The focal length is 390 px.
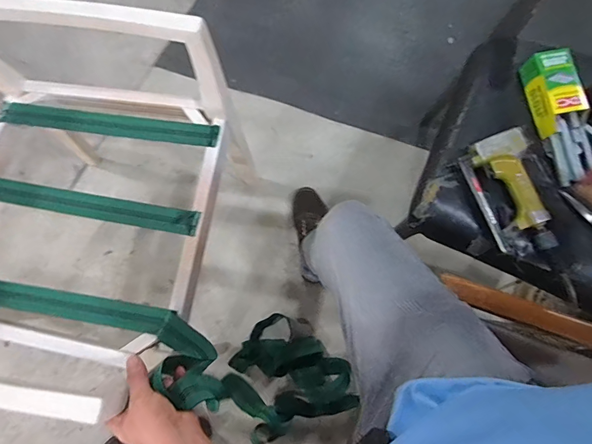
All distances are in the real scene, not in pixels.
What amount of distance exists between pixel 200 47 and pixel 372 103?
2.705ft

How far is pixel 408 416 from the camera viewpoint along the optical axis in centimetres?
45.9

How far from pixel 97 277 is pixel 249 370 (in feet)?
1.692

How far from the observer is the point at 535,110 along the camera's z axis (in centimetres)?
70.7

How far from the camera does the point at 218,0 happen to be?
4.525 feet

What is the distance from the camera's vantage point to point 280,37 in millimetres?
1350

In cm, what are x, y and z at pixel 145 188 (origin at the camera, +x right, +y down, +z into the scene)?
(-46.5, -10.2, 119.9)

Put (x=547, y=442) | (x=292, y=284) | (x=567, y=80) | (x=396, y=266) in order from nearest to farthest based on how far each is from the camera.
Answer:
(x=547, y=442) < (x=396, y=266) < (x=567, y=80) < (x=292, y=284)

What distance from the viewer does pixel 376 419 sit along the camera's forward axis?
1.697 ft

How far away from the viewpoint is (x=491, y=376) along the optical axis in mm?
451

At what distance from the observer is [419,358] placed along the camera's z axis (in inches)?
19.21

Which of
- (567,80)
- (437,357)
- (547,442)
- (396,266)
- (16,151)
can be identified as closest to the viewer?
(547,442)

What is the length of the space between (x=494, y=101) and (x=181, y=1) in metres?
1.130

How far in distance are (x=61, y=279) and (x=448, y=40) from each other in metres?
1.424

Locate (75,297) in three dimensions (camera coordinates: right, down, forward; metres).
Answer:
(-0.387, 0.132, 0.679)

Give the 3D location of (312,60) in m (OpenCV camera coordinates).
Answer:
(0.059, -0.560, 1.349)

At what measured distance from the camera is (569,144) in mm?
682

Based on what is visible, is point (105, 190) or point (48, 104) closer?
point (48, 104)

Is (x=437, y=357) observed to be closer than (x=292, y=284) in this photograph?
Yes

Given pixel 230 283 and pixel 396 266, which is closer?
pixel 396 266

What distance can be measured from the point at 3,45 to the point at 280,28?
35.04 inches

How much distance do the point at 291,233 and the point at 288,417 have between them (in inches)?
19.22

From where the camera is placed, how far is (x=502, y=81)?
758 millimetres
